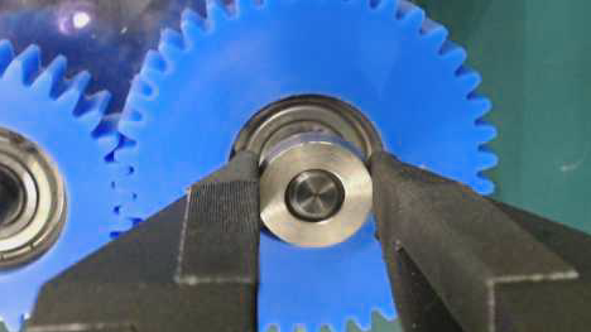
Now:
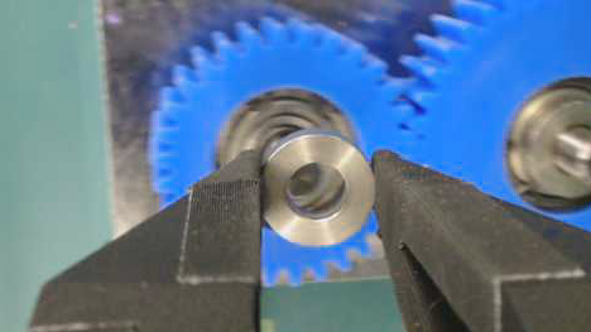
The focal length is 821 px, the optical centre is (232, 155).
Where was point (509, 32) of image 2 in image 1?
[215, 48]
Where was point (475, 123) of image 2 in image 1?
[192, 149]
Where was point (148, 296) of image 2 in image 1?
on the gripper
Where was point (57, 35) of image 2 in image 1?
out of view
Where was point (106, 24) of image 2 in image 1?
out of view
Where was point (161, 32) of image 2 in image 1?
out of view
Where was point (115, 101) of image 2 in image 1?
out of view
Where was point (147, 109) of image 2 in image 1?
out of view
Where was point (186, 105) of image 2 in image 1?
out of view
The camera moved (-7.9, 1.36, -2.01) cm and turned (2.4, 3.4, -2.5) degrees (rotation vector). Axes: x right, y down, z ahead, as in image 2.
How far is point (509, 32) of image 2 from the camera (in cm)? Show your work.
In image 1: (215, 48)
Lens distortion: small
Without the rotation = (215, 48) rotated by (-2.4, -3.4, 2.5) degrees = (170, 81)
Disparity in x = 170 - 509 = -339 px
Pixels from centre = 170 - 232 = -62 px
Depth = (focal length * move right - pixels from centre * move ahead) / disparity = (821 * (-7.9) - (-62) * (-2.01)) / (-339) = (-6485.9 - 124.62) / (-339) = -6610.52 / (-339) = 19.5 cm
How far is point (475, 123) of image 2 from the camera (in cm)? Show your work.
In image 1: (192, 149)
Lens distortion: small
Without the rotation = (192, 149) rotated by (-2.4, -3.4, 2.5) degrees = (142, 181)
Disparity in x = 142 - 475 = -333 px
Pixels from centre = 142 - 232 = -90 px
Depth = (focal length * move right - pixels from centre * move ahead) / disparity = (821 * (-7.9) - (-90) * (-2.01)) / (-333) = (-6485.9 - 180.9) / (-333) = -6666.8 / (-333) = 20.0 cm
